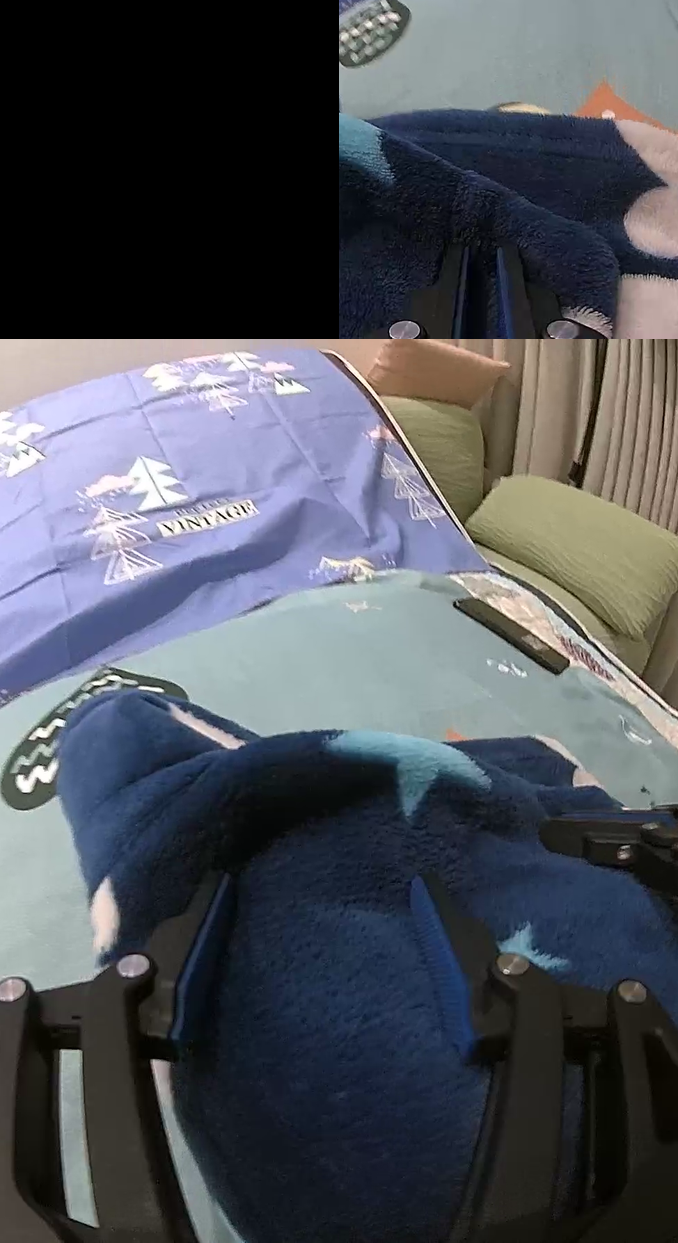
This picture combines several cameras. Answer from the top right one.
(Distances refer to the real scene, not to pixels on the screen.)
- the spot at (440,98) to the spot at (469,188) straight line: 125 millimeters
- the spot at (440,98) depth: 231 millimeters
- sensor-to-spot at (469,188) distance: 120 millimeters
